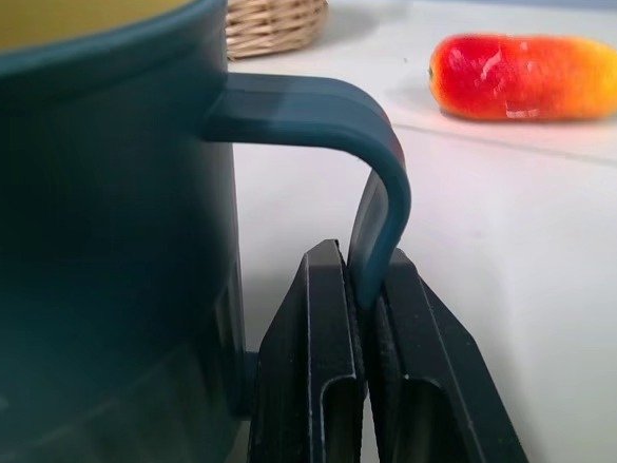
Prompt: What's the z-distance of the surface at (x=434, y=80) from the camera?
Response: 9.7 inches, roughly.

Prompt: The surface at (x=513, y=95) is how far from the camera?
Response: 9.2 inches from the camera.

Prompt: Who's closer to the camera, the surface at (x=409, y=348) or the surface at (x=226, y=400)?
Response: The surface at (x=409, y=348) is closer.

Prompt: The surface at (x=434, y=80) is how far from the surface at (x=589, y=113)?
Response: The distance is about 3.6 inches.

